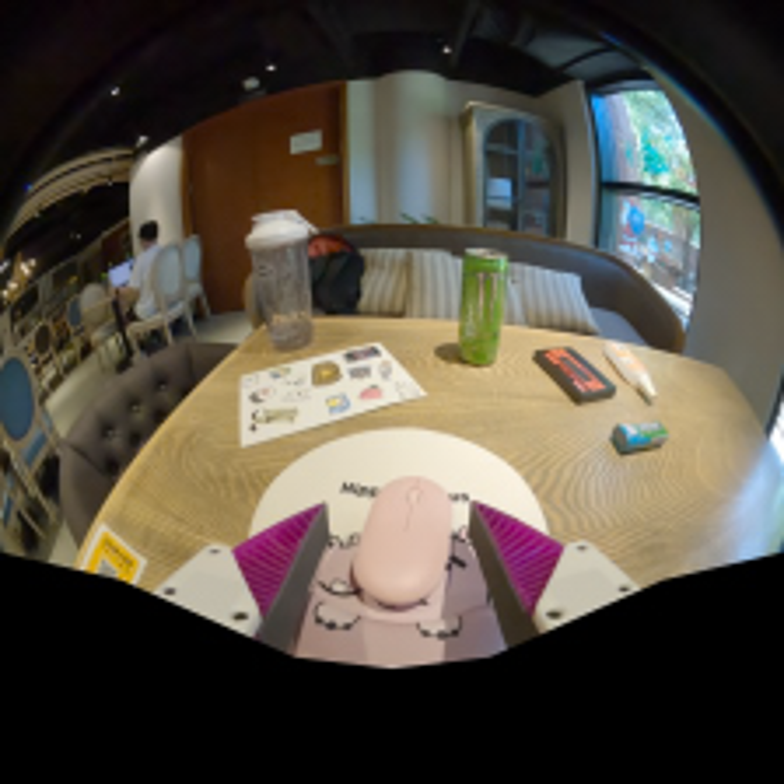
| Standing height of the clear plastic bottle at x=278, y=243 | 20.3 cm. |
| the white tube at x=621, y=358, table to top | 1.7 cm. |
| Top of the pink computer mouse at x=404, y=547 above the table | 3.1 cm. |
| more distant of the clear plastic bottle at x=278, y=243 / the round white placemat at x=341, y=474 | The clear plastic bottle. |
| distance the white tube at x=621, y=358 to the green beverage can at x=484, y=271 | 28.0 cm. |
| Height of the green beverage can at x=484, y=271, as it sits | 14.7 cm. |
